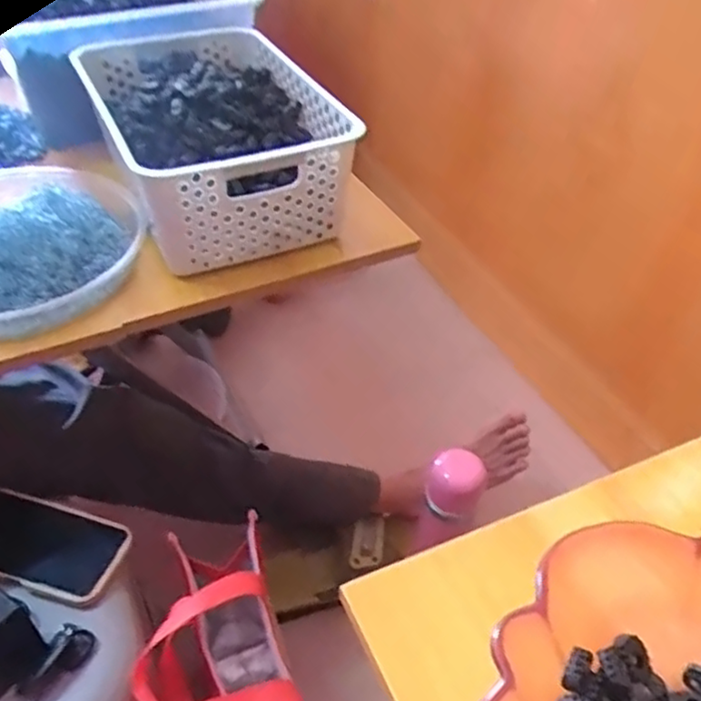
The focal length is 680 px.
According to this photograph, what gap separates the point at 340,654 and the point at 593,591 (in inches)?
24.87

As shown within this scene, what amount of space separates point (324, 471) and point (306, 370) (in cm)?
46.5

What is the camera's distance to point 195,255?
579 mm

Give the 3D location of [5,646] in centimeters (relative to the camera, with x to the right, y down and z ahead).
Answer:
(-25.7, 22.1, 50.5)

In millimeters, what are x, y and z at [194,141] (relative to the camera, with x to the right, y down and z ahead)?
(-148, -198, 644)

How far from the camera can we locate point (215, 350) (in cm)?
124.6

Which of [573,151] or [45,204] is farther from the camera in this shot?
[573,151]

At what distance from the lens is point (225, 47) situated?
0.740 metres

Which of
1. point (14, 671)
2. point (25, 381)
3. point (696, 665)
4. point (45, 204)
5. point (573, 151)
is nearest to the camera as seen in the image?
point (696, 665)

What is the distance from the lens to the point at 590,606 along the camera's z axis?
1.218 feet

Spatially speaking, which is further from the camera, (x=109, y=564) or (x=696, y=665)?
(x=109, y=564)

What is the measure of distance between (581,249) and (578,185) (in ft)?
0.465

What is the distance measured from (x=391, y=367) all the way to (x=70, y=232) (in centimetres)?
87.4

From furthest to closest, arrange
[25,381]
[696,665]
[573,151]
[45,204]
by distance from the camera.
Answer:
1. [573,151]
2. [25,381]
3. [45,204]
4. [696,665]

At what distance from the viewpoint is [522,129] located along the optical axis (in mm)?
1356

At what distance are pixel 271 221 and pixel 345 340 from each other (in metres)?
0.770

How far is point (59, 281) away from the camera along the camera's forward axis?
21.98 inches

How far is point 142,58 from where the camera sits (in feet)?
2.282

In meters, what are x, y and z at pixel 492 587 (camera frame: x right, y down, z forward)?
(0.088, 0.147, 0.421)

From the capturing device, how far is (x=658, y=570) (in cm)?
37.1

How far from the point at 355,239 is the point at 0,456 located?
451 mm

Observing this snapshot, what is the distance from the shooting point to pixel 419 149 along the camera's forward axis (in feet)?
4.296

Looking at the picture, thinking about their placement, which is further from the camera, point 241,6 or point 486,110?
point 486,110
